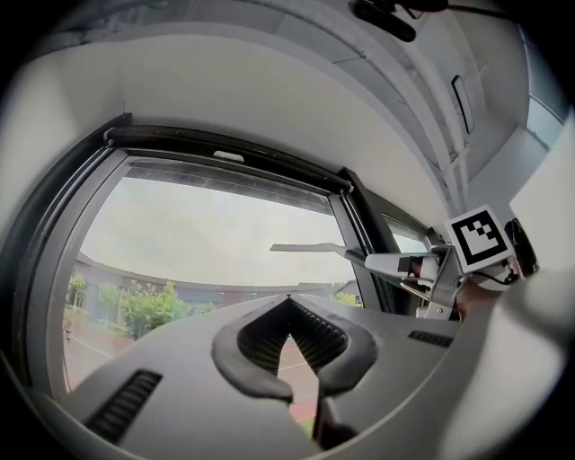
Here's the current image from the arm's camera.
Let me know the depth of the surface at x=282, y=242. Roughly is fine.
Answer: ~36 cm.
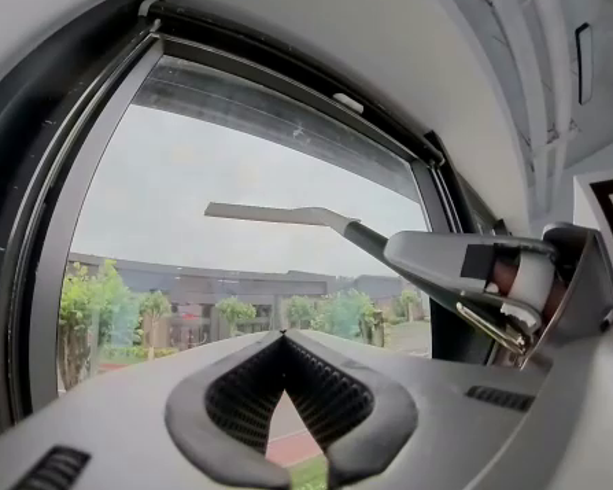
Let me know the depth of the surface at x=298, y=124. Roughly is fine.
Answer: ~40 cm.
